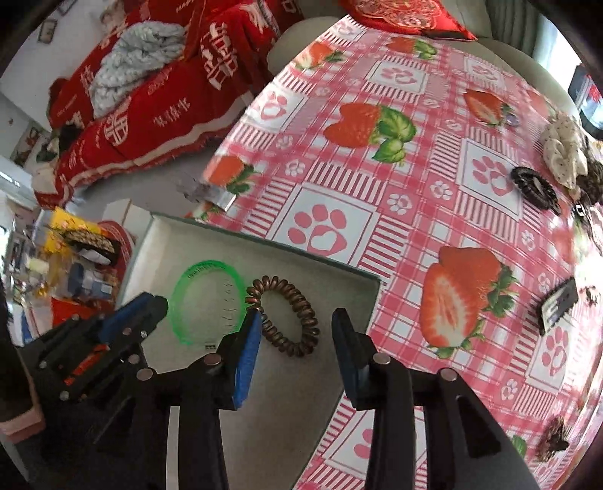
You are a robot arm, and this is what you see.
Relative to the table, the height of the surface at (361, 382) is 3.1 inches.
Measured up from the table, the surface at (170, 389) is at 4.1 inches.
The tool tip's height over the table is 1.3 inches.
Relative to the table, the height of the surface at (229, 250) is 0.6 inches.
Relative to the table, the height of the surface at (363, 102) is 0.0 inches.
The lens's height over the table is 6.4 inches.
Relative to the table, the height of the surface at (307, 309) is 0.6 inches.
